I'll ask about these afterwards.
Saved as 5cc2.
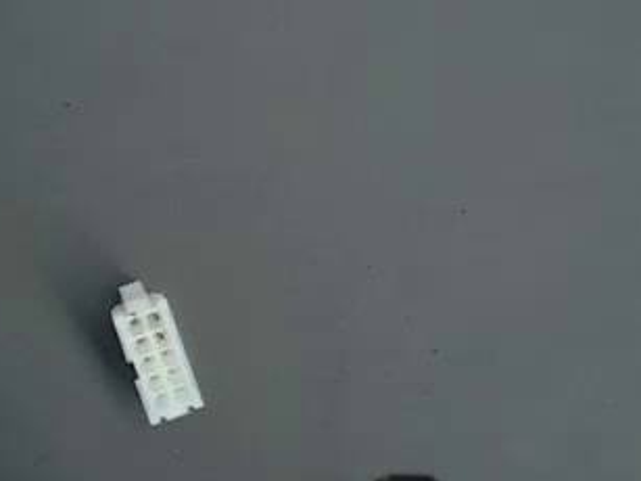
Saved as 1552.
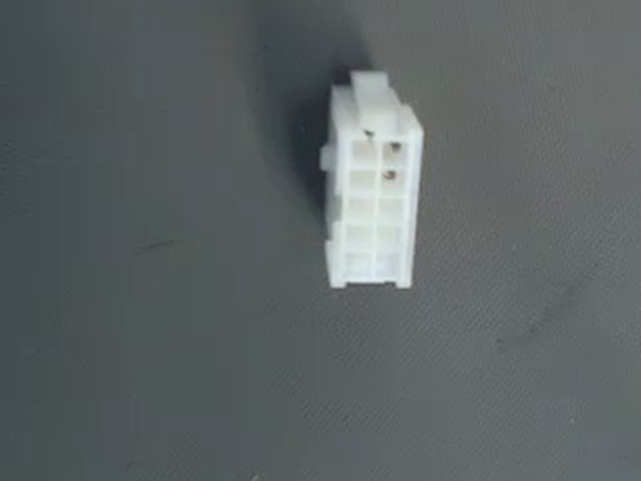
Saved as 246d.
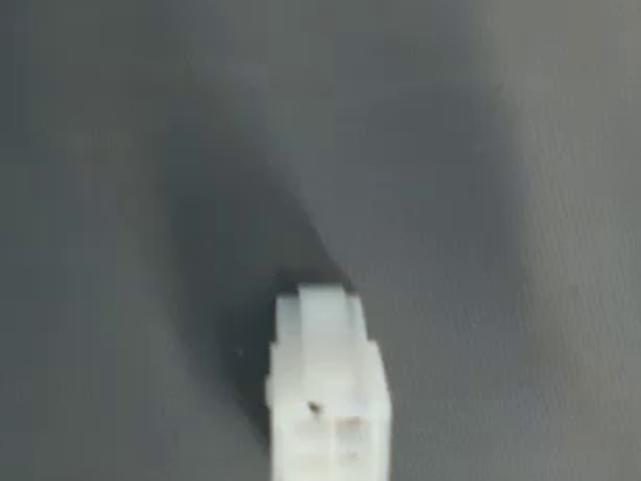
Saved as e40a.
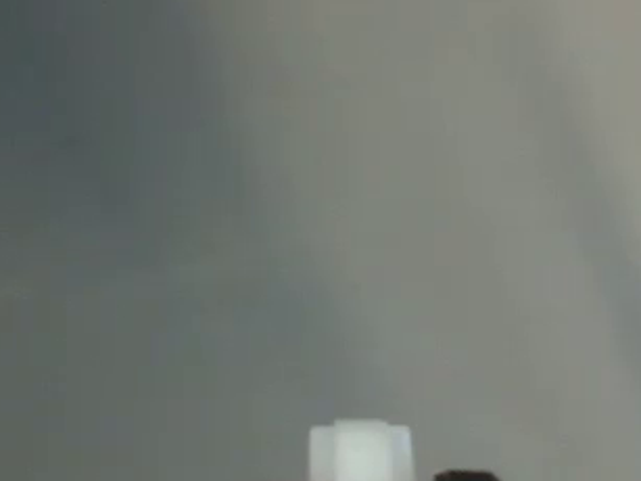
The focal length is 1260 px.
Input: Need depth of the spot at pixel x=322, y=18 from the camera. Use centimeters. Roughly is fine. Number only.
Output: 15
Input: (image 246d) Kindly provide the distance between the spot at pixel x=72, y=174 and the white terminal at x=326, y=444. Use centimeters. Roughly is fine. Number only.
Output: 4
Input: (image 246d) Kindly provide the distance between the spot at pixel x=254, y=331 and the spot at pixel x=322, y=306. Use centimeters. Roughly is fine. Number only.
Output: 1
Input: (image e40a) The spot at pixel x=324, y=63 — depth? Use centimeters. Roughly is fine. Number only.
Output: 16
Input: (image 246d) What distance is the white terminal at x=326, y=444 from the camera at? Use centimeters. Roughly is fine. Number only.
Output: 13
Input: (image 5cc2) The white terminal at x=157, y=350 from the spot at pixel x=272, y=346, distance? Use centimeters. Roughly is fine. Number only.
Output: 3
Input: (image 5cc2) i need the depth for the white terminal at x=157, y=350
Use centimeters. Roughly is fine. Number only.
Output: 27
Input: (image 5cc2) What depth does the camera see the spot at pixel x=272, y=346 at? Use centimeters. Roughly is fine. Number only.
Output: 29
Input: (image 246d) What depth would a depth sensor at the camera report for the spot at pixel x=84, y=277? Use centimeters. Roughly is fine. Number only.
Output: 14
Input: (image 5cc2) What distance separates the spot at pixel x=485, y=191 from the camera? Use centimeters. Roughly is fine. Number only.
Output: 30
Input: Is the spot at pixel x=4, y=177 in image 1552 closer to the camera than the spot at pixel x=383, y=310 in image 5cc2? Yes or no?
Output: yes
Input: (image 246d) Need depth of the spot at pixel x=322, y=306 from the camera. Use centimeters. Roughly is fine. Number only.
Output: 14
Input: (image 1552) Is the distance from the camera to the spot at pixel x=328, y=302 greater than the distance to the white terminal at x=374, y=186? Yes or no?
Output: yes
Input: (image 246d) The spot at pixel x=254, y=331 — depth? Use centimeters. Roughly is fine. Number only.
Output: 15
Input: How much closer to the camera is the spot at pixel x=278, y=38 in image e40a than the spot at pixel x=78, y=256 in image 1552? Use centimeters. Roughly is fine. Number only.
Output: 5
